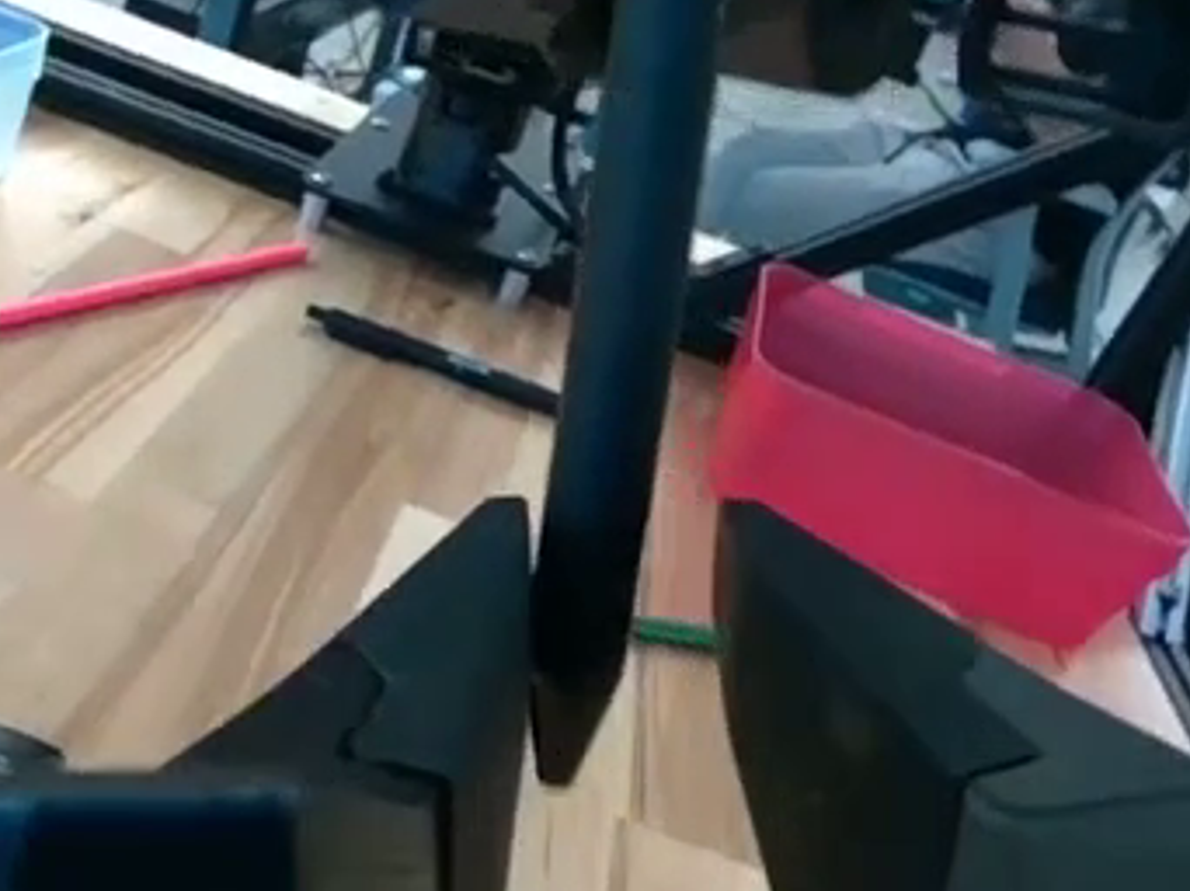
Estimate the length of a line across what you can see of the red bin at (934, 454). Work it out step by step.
True size ≈ 18.4 cm
Opposite edges: (729, 382), (1174, 564)
Size in the image = √((1174 - 729)² + (564 - 382)²) = 481 px
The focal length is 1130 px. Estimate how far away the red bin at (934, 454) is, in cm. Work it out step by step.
Distance = focal length · true size / size in the image = 1130 · 18.4 / 481 = 43.2 cm
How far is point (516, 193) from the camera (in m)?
0.592
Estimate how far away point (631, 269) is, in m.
0.096
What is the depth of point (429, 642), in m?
0.074
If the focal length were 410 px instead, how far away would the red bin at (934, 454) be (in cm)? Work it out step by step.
Distance = focal length · true size / size in the image = 410 · 18.4 / 481 = 15.7 cm
